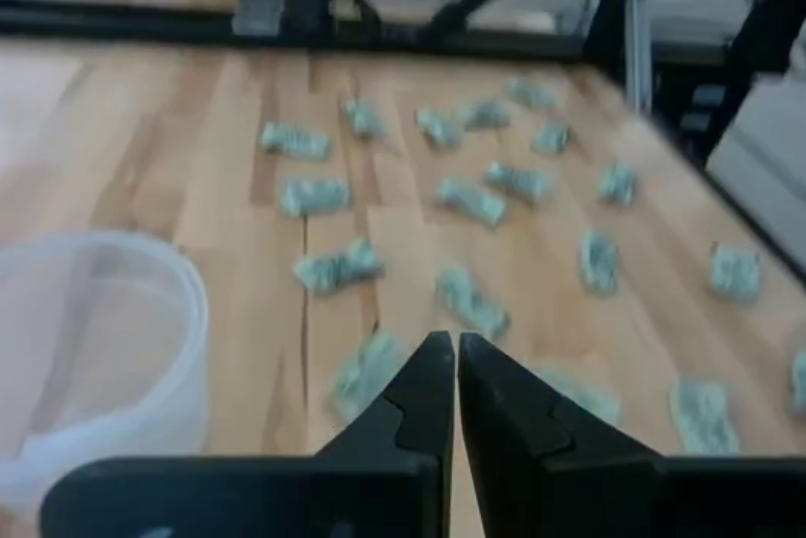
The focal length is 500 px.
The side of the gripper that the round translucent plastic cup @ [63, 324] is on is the left.
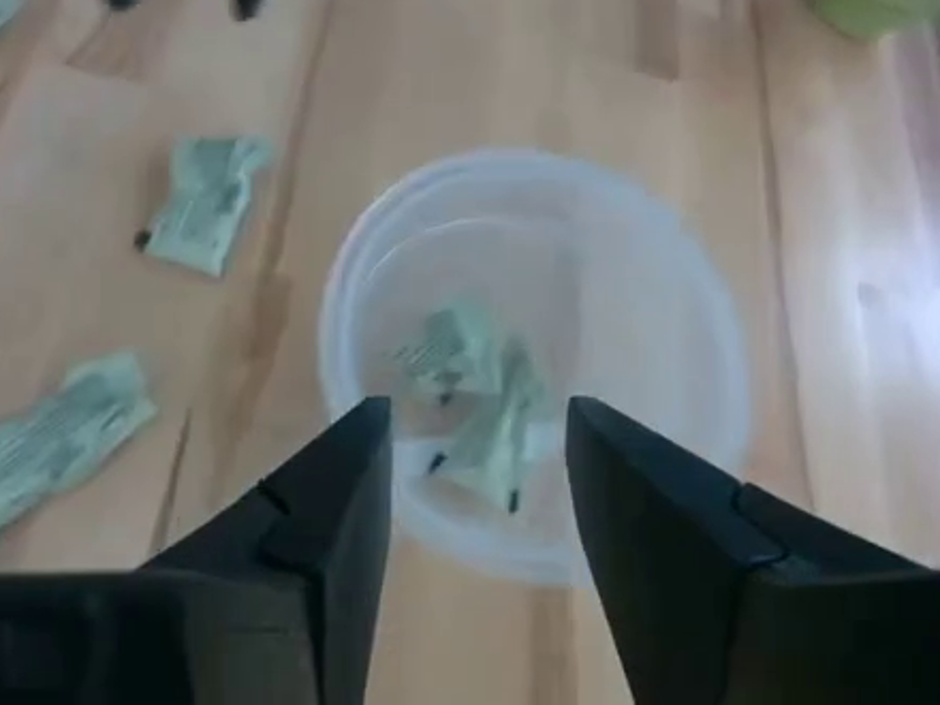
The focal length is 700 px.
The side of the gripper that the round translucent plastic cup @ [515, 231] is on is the right.
